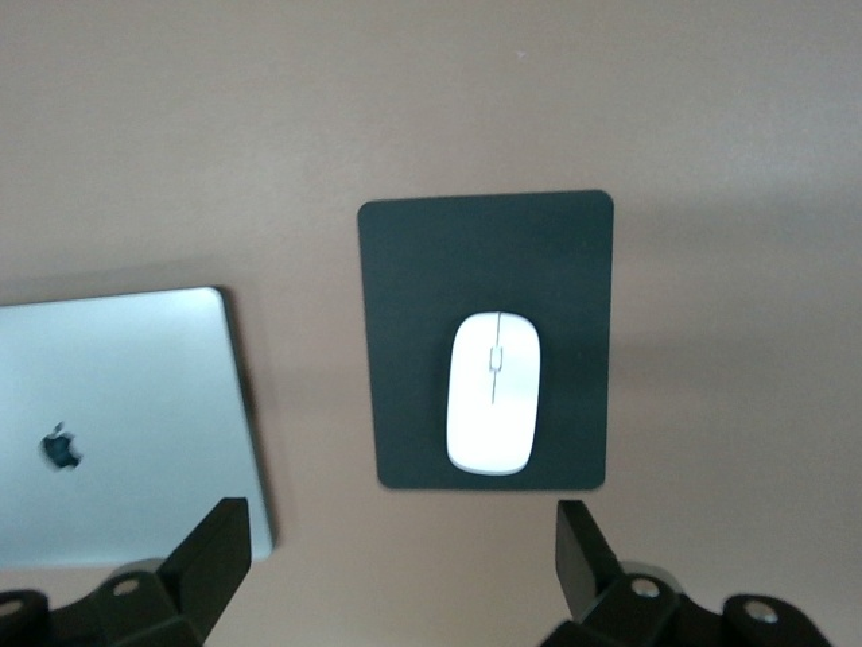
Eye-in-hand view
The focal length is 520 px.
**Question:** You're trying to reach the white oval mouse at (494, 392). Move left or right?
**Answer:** From the hand's current position, the white oval mouse at (494, 392) is to the right.

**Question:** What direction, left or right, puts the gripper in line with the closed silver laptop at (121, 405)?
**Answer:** Relative to the end effector, the closed silver laptop at (121, 405) falls on the left.

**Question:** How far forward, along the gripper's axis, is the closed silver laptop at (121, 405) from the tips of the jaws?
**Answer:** Depth-wise, along the approach, the closed silver laptop at (121, 405) lies in front of the fingers by 21.5 centimetres.

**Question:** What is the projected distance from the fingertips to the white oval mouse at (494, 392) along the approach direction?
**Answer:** Along the gripper's pointing direction, the white oval mouse at (494, 392) lies ahead of the fingertips by 17.4 centimetres.

